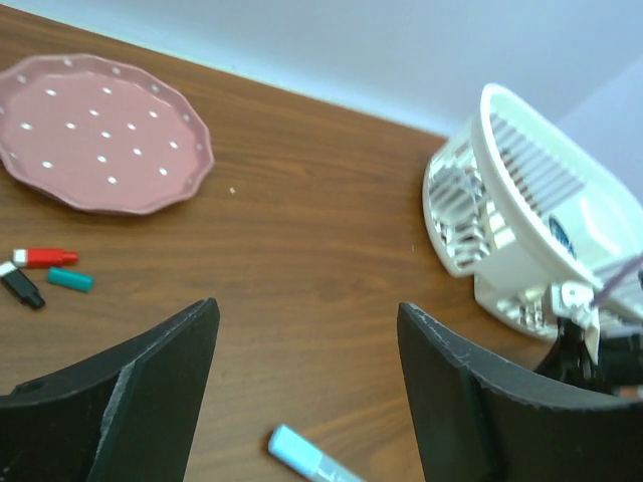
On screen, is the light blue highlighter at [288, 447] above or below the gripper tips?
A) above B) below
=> B)
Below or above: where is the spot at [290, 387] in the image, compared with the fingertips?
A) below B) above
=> A)
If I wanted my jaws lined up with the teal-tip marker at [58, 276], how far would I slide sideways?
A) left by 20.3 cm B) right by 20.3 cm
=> A)
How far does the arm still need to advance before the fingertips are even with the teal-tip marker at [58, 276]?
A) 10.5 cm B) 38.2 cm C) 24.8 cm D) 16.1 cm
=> A)
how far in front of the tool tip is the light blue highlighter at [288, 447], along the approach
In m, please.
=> 0.009 m.
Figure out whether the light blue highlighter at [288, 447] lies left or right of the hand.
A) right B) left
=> B)
